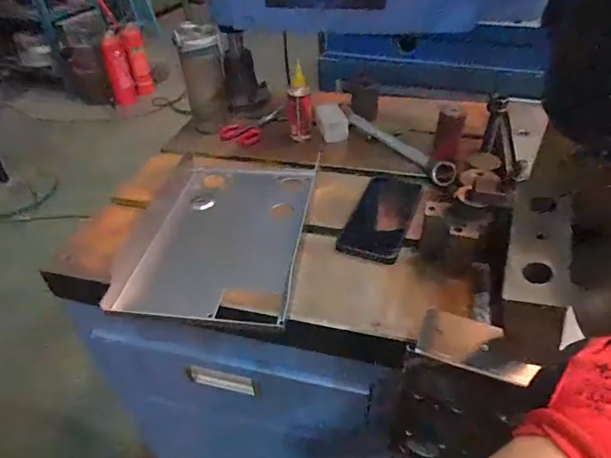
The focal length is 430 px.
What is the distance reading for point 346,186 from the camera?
2.150 feet

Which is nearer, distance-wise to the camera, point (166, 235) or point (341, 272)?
point (341, 272)

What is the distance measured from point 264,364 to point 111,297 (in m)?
0.205

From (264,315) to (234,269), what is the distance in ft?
0.619

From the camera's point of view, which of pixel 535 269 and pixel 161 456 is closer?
pixel 535 269

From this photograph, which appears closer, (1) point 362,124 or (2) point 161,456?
(1) point 362,124

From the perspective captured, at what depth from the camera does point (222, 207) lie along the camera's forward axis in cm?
66.8

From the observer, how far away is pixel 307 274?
51.1cm

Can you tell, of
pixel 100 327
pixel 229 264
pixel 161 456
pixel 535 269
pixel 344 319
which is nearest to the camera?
pixel 535 269

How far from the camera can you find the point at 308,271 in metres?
0.512

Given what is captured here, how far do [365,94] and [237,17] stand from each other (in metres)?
0.269

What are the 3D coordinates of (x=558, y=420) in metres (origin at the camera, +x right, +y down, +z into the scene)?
(0.156, 0.118, 0.267)

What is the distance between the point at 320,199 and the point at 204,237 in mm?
181

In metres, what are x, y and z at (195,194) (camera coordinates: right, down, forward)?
(-0.165, -0.052, 0.649)

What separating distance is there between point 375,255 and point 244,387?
0.253 meters

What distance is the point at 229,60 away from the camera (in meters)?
0.861

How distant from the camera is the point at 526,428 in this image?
0.285 m

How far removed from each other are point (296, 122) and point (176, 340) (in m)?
0.412

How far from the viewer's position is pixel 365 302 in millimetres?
485

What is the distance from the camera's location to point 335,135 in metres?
0.765

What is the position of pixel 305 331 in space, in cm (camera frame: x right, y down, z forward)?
(0.0, 12.0, 50.7)

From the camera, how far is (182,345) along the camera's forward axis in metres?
0.575

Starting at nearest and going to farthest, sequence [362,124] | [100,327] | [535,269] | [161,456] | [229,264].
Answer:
[535,269] → [100,327] → [229,264] → [362,124] → [161,456]
